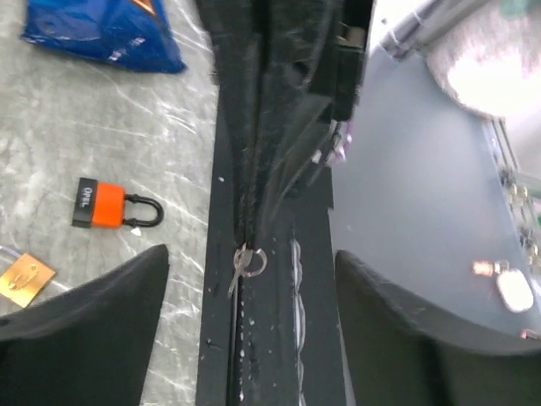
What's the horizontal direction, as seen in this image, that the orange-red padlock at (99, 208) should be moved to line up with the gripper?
right
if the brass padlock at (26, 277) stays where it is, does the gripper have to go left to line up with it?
Yes.
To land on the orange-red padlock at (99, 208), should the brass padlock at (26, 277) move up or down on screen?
up
